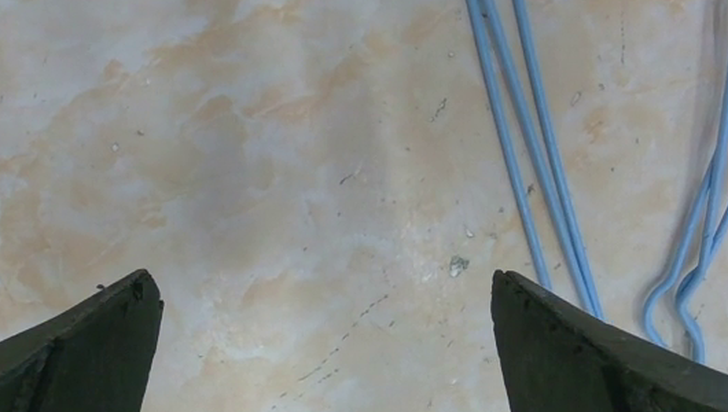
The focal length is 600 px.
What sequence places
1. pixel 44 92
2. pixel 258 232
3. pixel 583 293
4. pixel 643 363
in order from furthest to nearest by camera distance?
pixel 583 293
pixel 258 232
pixel 44 92
pixel 643 363

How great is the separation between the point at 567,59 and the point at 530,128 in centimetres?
3.2

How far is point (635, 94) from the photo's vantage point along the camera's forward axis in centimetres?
26.1

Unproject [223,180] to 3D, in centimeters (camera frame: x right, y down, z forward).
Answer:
(-5.1, -0.9, 21.2)

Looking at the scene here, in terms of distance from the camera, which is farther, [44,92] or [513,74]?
[513,74]

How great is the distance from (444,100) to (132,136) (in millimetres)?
117

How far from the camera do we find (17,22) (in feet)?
0.601

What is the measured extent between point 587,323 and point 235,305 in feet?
0.471

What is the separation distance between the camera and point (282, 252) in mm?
224

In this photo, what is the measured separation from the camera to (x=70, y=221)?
0.198 m

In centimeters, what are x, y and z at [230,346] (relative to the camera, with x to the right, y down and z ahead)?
(-5.1, 5.4, 22.3)

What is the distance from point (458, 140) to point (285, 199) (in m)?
0.073

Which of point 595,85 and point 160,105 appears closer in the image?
point 160,105

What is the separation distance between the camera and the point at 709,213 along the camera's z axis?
10.93 inches

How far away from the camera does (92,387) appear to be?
0.339ft

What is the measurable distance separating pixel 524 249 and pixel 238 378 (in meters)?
0.129

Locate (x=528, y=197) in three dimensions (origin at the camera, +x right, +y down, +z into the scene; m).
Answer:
(0.068, -0.004, 0.253)

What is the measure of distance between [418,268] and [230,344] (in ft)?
0.263

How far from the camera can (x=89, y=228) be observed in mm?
200

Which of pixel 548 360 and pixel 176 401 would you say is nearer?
pixel 548 360

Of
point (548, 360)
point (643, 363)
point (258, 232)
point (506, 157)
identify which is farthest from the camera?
point (506, 157)

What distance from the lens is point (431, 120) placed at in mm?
233

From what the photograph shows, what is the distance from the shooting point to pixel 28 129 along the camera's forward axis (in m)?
0.189
